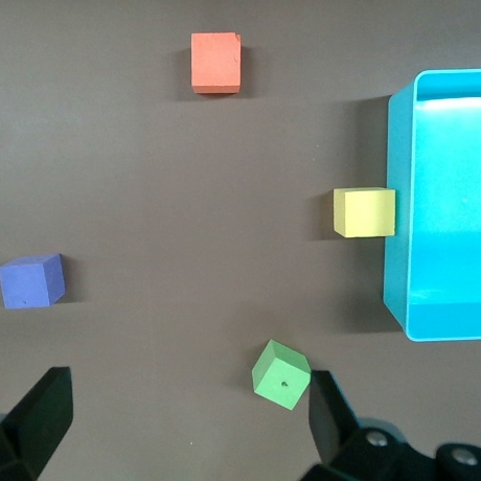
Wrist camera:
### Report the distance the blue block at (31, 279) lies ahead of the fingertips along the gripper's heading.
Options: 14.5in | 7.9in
14.5in

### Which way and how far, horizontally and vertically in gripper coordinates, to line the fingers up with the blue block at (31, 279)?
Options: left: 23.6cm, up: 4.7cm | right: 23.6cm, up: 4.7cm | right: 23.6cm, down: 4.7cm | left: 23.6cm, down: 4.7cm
left: 23.6cm, down: 4.7cm

